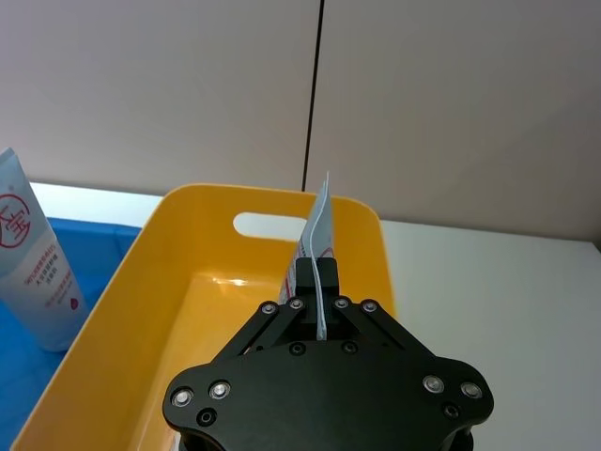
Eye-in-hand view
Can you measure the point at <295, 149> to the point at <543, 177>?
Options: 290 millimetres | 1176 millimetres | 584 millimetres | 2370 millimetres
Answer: 290 millimetres
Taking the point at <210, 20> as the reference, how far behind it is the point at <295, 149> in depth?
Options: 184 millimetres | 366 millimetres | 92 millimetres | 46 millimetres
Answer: 92 millimetres
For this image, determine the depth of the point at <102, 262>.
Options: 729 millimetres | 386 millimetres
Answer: 386 millimetres
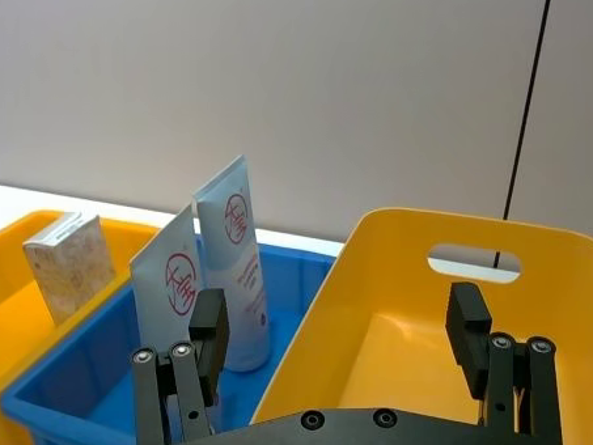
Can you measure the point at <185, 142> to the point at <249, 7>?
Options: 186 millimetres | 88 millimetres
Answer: 186 millimetres
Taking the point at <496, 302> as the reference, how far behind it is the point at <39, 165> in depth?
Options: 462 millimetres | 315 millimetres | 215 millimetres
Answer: 315 millimetres
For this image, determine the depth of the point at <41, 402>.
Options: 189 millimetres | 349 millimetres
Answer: 349 millimetres
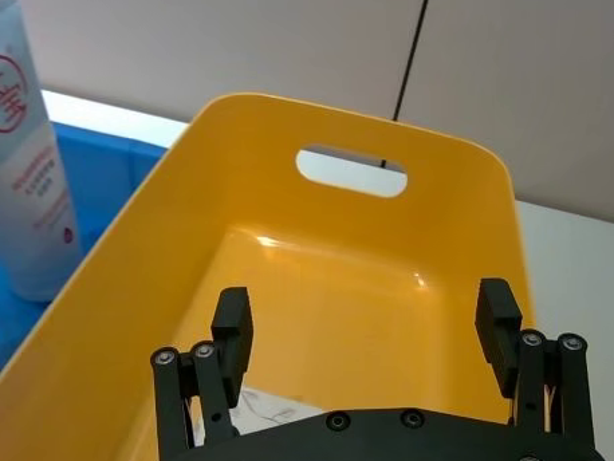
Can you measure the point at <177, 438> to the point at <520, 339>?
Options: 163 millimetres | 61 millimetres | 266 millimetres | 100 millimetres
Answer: 100 millimetres
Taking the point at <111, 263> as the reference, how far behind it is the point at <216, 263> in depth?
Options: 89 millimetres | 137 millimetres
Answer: 137 millimetres
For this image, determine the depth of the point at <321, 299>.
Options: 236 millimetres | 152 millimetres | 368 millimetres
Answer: 368 millimetres
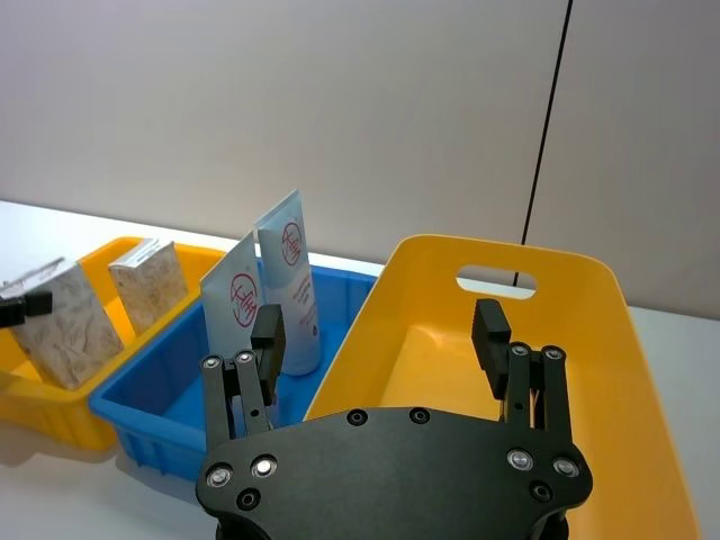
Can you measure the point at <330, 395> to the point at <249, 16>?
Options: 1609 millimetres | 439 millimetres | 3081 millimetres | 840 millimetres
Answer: 439 millimetres
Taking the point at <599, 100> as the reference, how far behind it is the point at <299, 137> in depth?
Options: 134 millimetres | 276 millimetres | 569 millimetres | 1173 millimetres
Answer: 134 millimetres
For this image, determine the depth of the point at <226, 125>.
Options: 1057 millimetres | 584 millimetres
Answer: 584 millimetres
